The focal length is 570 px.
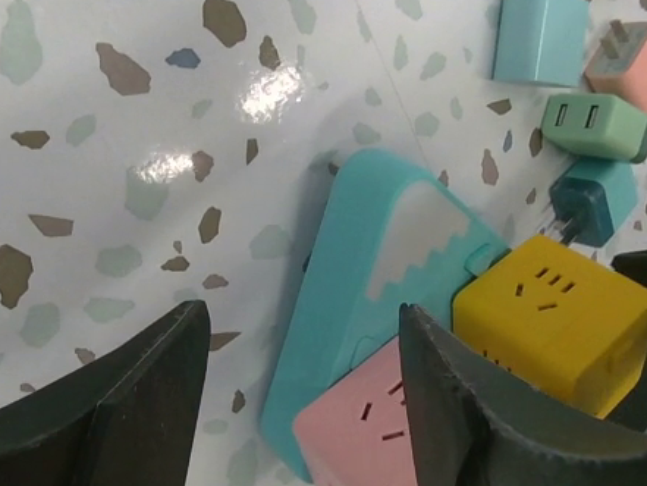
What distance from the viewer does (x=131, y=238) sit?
20.1 cm

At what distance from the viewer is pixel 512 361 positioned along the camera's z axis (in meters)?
0.224

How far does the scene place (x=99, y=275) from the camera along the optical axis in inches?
7.79

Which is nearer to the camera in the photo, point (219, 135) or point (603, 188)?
point (219, 135)

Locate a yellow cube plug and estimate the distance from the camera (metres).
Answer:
(559,316), 0.223 metres

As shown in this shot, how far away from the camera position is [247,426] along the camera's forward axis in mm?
248

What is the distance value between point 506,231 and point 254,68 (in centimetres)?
17.6

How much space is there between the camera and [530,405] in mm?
82

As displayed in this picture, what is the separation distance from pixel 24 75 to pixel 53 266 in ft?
0.200

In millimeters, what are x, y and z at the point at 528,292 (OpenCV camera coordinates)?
(85, 20, 235)

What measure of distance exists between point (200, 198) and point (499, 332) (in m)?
0.127

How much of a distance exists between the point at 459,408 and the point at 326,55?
0.174 metres

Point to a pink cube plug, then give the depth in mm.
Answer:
(376, 448), 194 mm

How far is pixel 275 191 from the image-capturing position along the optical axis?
22.8cm

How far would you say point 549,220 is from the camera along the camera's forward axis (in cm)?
33.7

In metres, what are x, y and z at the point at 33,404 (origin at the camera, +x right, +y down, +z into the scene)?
(-0.042, 0.023, 0.084)

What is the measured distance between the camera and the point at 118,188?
0.194 meters

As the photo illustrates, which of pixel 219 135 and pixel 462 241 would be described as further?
pixel 462 241

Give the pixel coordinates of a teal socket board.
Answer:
[368, 257]

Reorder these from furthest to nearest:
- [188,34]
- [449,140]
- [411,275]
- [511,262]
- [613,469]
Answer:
[449,140]
[511,262]
[411,275]
[188,34]
[613,469]
